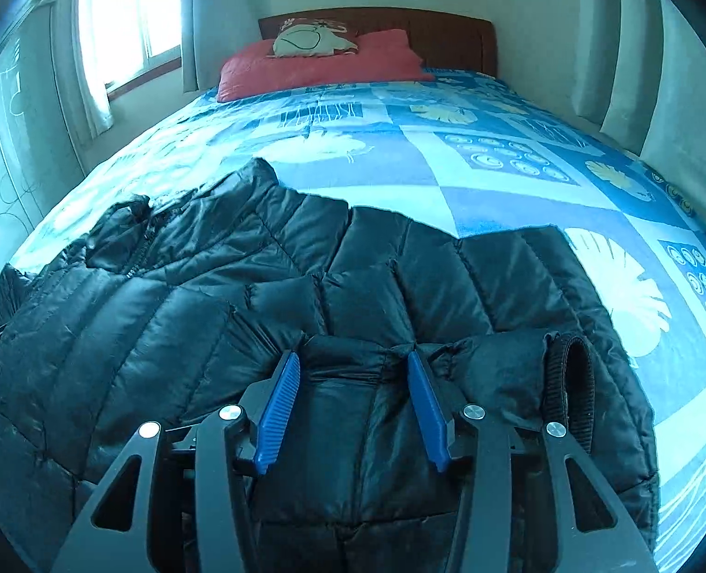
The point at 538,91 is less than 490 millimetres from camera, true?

no

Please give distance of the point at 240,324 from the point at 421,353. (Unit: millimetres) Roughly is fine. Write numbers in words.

seventy-five millimetres

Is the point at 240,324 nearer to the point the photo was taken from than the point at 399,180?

yes

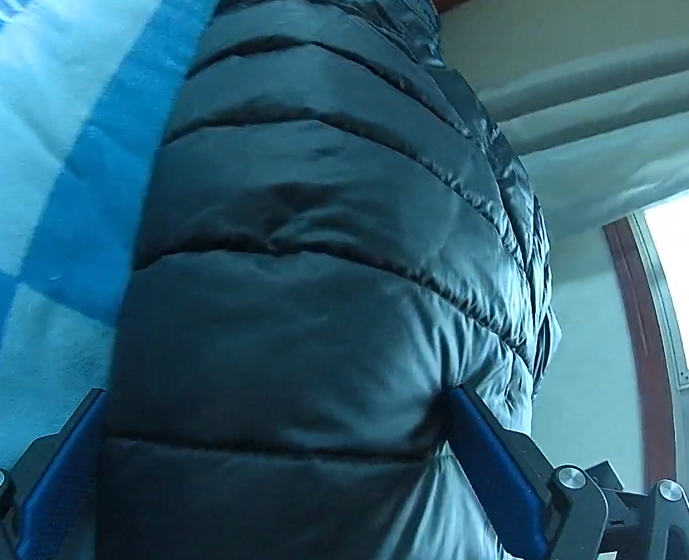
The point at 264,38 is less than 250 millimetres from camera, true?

yes

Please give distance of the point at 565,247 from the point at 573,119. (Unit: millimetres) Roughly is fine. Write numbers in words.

two hundred ninety-four millimetres

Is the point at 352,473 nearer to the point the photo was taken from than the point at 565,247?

yes

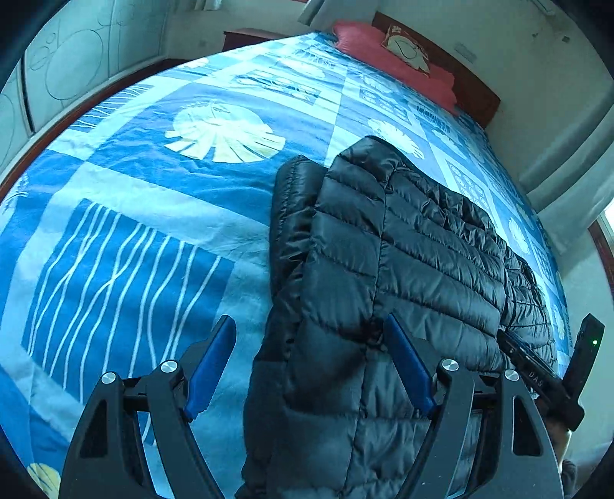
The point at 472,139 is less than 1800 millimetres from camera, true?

yes

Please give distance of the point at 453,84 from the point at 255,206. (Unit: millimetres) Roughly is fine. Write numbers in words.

one thousand eight hundred twenty-one millimetres

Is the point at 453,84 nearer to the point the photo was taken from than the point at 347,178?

no

